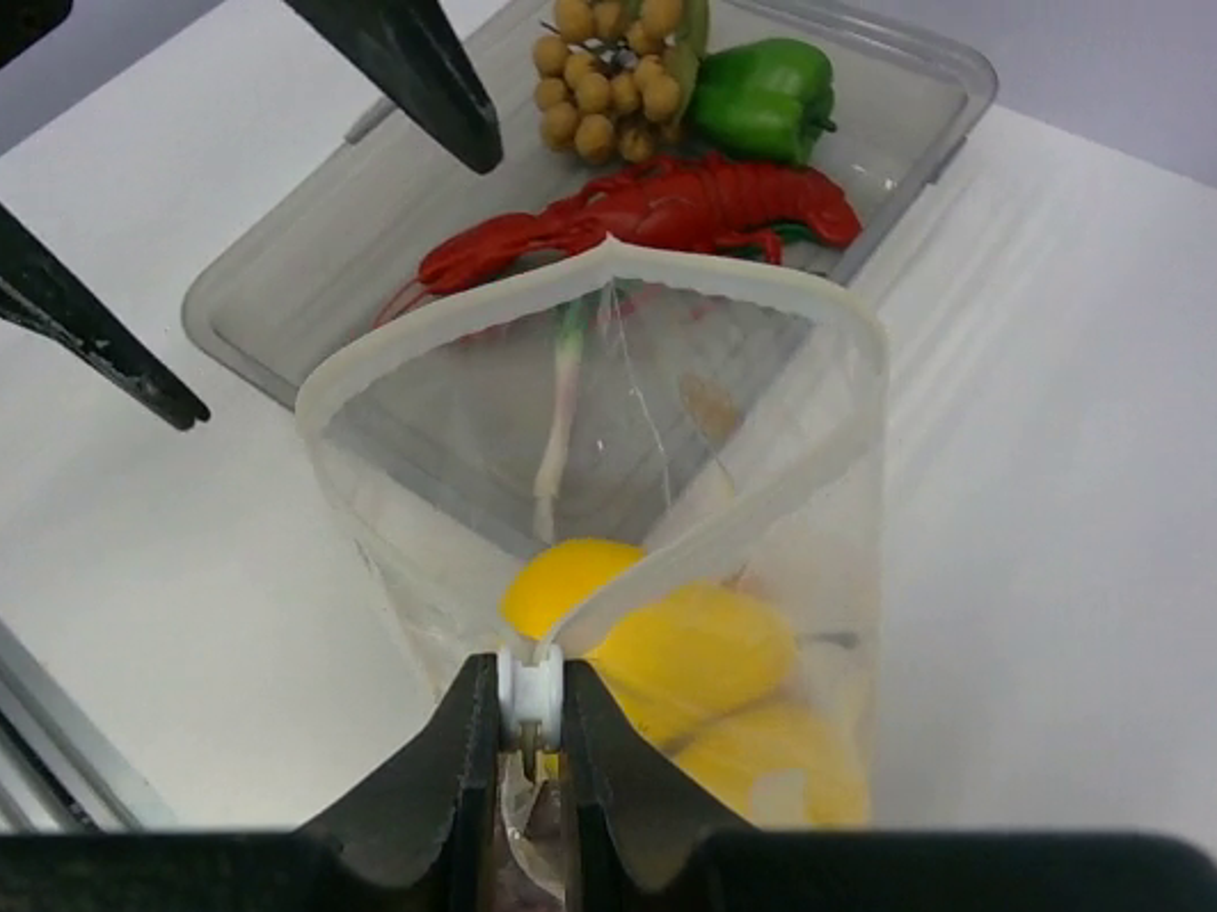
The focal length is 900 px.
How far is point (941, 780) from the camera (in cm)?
42.6
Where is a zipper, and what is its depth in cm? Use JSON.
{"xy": [534, 682], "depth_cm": 13.1}
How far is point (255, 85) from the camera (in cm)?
73.3
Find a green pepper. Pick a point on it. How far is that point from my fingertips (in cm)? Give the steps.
Where the fingertips would meet: at (531, 675), depth ≈ 14.9 cm
Green pepper: at (762, 97), depth ≈ 54.9 cm
Forward = object depth - fingertip depth = 54.9 - 14.9 = 40.0 cm
Right of the fingertips ≈ 13.8 cm
Down from the fingertips ≈ -30.4 cm
Total distance = √(forward² + right² + down²) = √(40.0² + 13.8² + (-30.4)²) = 52.1 cm
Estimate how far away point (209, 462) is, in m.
0.559
